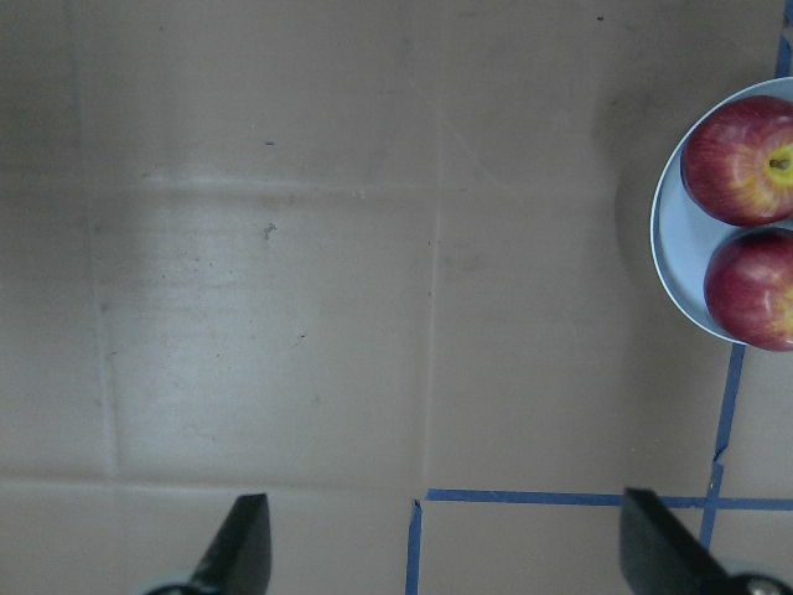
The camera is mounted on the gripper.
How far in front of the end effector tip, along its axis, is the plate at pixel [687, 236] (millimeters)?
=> 259 mm
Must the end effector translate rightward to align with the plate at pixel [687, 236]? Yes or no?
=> yes
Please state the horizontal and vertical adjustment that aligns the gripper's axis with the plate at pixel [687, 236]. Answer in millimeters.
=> right by 192 mm, then up by 73 mm
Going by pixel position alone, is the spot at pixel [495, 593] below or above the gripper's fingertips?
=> below
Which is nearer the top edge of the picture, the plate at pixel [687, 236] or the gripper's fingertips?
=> the plate at pixel [687, 236]
